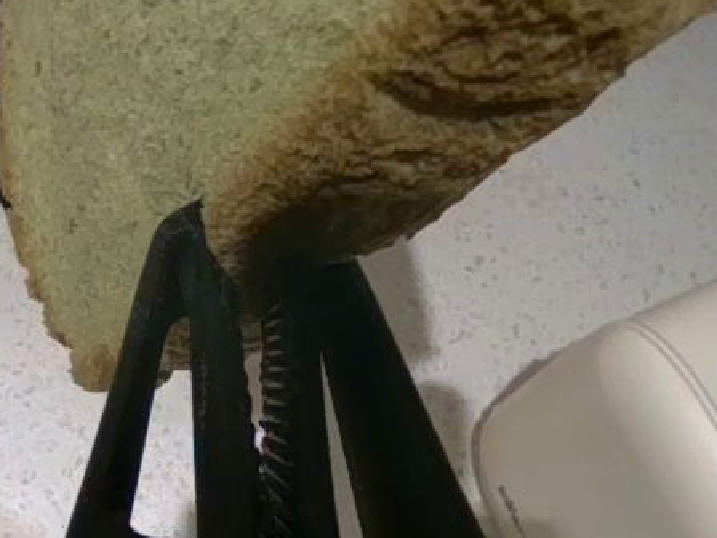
does the surface at 458,264 exceed 1000 millimetres in distance from the camera
Write 1 for yes and 0 for no.

0

Is the surface at 520,447 out past 200 millimetres from the camera? Write 1 for yes and 0 for no.

1

How far from the camera would you say the surface at 61,445 is? A rough figure will do. Say it as you would aloud.

four hundred four millimetres

distance the surface at 520,447 and the surface at 61,445
A rough figure will do. Say it as you would aloud.

one hundred seventy-eight millimetres

What distance is the surface at 573,484 from the camera at? A rough figure will do. Say it as you would aloud.

three hundred thirty millimetres

